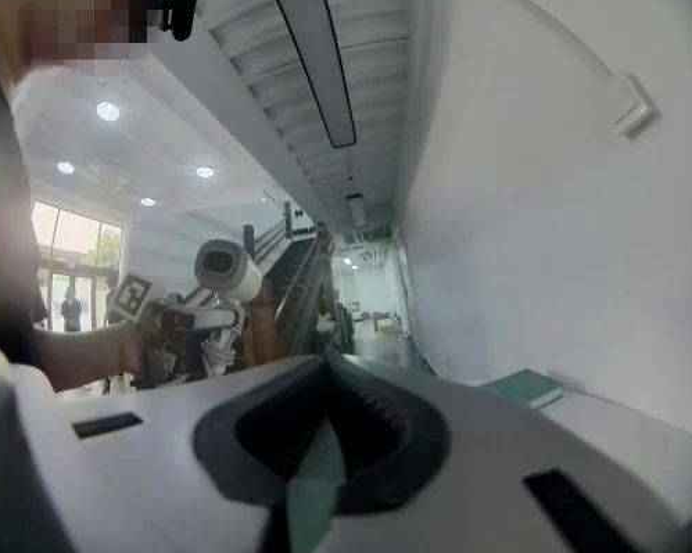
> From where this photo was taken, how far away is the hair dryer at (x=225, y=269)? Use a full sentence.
The estimated depth of the hair dryer at (x=225, y=269) from the camera is 23.2cm.
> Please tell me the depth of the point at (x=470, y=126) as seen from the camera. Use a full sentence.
The estimated depth of the point at (x=470, y=126) from the camera is 73.4cm.
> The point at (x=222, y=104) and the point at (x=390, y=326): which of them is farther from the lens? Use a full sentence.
Seen from the camera, of the point at (x=222, y=104) and the point at (x=390, y=326) the further one is the point at (x=390, y=326).
